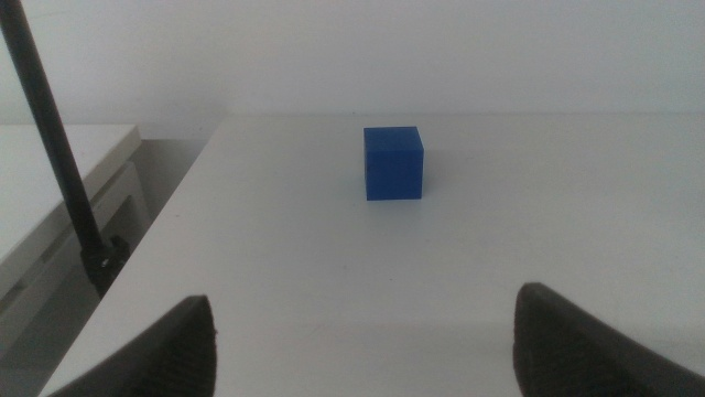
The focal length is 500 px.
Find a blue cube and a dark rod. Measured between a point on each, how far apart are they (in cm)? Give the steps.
Blue cube: pixel (393, 162), depth ~ 43.1 cm
Dark rod: pixel (61, 165), depth ~ 43.6 cm
Difference in the image plane ~ 28.9 cm
Depth difference = 43.6 - 43.1 = 0.5 cm
Total distance = sqrt(difference in the image plane**2 + depth difference**2) = sqrt(28.9**2 + 0.5**2) = 28.9 cm
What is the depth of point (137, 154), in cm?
69.2
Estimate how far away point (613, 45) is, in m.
0.567
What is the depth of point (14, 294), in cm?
41.0
